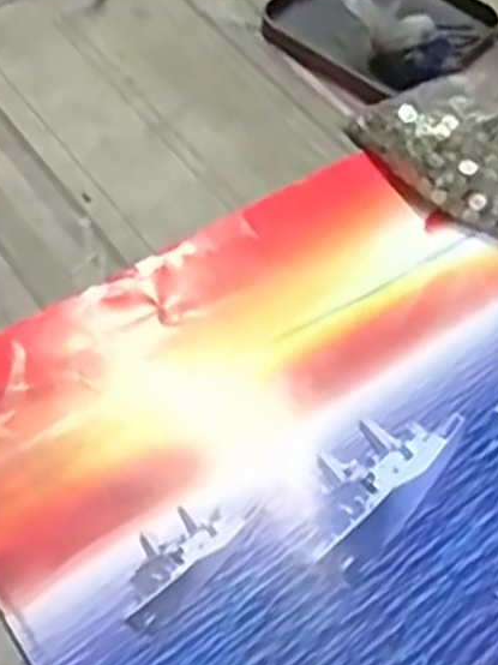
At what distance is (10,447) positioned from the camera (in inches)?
12.75

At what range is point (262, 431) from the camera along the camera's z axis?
33.8 cm

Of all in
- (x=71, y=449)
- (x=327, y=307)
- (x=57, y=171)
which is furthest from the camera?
(x=57, y=171)

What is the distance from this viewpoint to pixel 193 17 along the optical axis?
490 mm

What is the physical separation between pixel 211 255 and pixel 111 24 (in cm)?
16.8

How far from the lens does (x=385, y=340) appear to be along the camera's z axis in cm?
36.7

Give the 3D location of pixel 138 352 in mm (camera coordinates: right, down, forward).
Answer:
(-44, 8, 356)

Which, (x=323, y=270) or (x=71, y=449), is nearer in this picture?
(x=71, y=449)

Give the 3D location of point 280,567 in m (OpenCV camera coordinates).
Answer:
(0.011, 0.081, 0.306)

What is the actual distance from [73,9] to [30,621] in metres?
0.333

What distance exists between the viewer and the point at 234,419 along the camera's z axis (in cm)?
34.0

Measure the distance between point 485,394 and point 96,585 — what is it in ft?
0.554

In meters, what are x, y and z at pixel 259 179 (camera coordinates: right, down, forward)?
(0.005, -0.072, 0.419)

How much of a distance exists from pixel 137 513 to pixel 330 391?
9.1 cm

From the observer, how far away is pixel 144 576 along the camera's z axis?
300 mm

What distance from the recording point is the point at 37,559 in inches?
11.77

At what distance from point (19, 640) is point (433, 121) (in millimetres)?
287

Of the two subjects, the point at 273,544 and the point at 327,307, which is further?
the point at 327,307

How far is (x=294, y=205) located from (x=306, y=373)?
9.5 cm

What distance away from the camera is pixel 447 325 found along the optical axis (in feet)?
1.232

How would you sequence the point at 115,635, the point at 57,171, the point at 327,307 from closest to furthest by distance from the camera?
the point at 115,635, the point at 327,307, the point at 57,171

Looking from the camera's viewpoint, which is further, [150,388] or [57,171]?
[57,171]

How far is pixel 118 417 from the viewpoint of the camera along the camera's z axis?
13.17 inches
